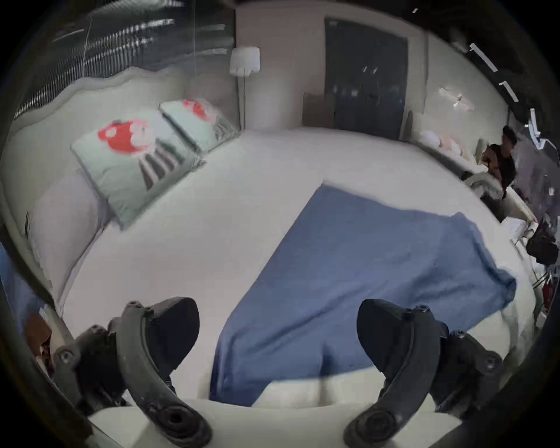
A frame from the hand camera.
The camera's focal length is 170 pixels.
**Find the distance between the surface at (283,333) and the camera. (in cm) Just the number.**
17.7

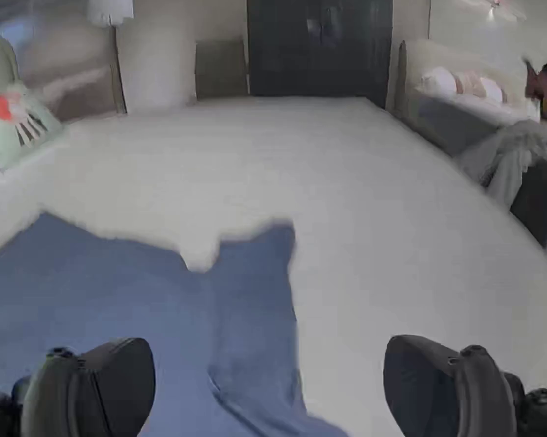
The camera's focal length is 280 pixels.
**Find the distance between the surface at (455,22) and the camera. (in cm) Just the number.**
212.2

